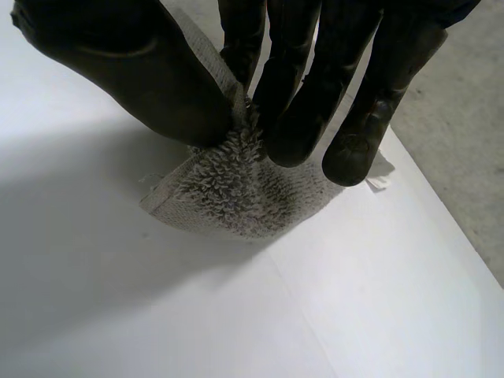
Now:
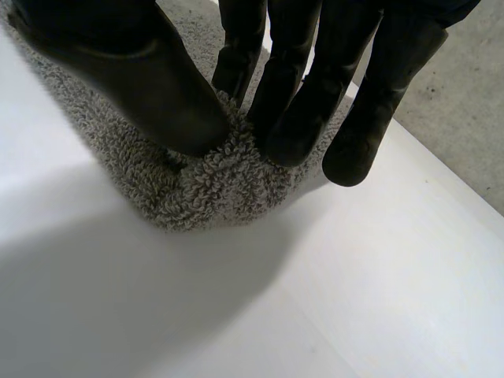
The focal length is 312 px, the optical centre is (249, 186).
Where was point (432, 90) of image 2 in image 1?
[419, 91]
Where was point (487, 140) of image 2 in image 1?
[454, 146]
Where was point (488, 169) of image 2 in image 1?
[449, 172]
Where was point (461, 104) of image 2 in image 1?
[439, 108]
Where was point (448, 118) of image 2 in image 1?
[426, 119]
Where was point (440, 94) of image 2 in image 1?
[424, 97]
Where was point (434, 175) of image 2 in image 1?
[400, 167]
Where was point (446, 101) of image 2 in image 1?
[427, 103]
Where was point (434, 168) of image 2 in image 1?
[402, 161]
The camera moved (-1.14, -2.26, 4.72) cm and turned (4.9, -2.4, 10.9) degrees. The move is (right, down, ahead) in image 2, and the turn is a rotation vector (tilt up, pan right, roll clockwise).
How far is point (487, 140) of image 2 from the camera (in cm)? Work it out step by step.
In image 1: (454, 146)
Lens distortion: small
Without the rotation = (454, 146) rotated by (-4.9, 2.4, -10.9) degrees = (461, 132)
Parallax in x = 461 - 487 = -26 px
Pixels from centre = 461 - 249 = 212 px
Depth = (focal length * move right - pixels from centre * move ahead) / parallax = (312 * (-1.14) - 212 * 4.72) / (-26) = (-355.68 - 1000.64) / (-26) = -1356.32 / (-26) = 52.2 cm
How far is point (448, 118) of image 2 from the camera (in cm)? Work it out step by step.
In image 1: (426, 119)
Lens distortion: small
Without the rotation = (426, 119) rotated by (-4.9, 2.4, -10.9) degrees = (426, 112)
Parallax in x = 426 - 448 = -22 px
Pixels from centre = 426 - 249 = 177 px
Depth = (focal length * move right - pixels from centre * move ahead) / parallax = (312 * (-1.14) - 177 * 4.72) / (-22) = (-355.68 - 835.44) / (-22) = -1191.12 / (-22) = 54.1 cm
